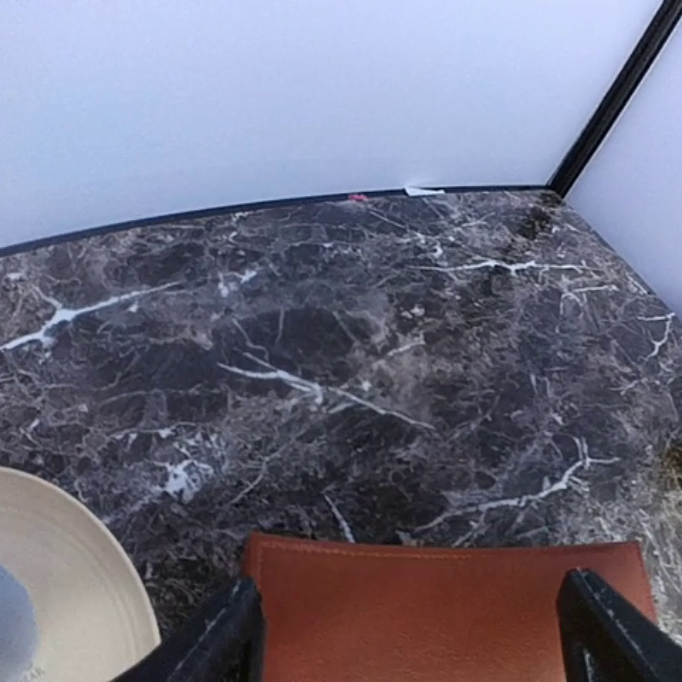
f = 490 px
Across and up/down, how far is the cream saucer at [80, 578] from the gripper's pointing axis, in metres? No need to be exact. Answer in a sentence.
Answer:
The sideways and vertical offset from the gripper's axis to the cream saucer at [80, 578] is 0.18 m to the left and 0.11 m down.
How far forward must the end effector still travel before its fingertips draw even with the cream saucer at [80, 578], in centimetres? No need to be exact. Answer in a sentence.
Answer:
The forward distance from the fingertips along the approach axis to the cream saucer at [80, 578] is 7 cm.
